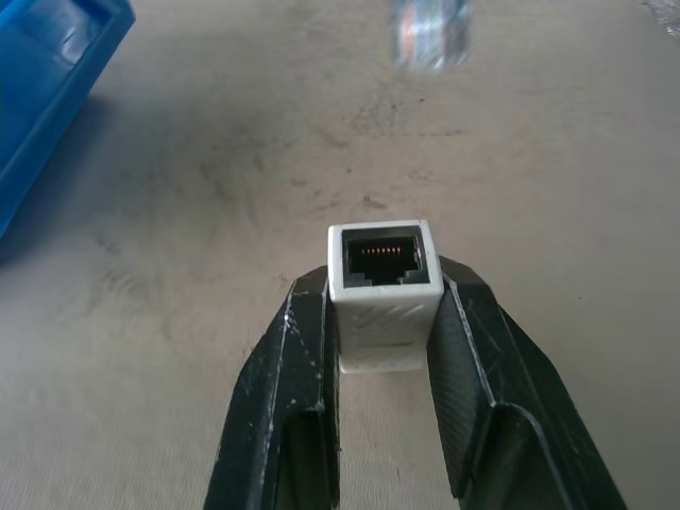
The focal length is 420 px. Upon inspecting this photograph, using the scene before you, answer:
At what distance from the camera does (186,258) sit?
0.125 meters

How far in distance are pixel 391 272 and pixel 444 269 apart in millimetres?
12

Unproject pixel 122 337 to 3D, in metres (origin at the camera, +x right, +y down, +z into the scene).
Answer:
(-0.058, 0.022, 0.111)

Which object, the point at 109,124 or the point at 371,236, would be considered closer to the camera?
the point at 371,236

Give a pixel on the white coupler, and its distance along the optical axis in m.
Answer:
[384, 287], 0.081 m

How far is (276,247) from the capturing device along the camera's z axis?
125mm

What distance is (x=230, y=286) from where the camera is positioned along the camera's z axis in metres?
0.118

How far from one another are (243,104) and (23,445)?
131mm

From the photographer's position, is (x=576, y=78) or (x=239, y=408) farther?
(x=576, y=78)

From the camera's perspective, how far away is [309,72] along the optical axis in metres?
0.179

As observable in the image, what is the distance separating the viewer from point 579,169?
0.140 m

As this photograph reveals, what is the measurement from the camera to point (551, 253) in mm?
117

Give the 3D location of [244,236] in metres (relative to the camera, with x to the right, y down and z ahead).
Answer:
(-0.029, -0.006, 0.129)

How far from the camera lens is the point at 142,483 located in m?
0.090

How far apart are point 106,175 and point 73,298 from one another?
0.050m

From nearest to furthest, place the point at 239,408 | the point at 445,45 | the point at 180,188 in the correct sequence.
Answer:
the point at 239,408
the point at 180,188
the point at 445,45

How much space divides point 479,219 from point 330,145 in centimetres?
6.0

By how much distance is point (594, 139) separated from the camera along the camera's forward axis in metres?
0.148
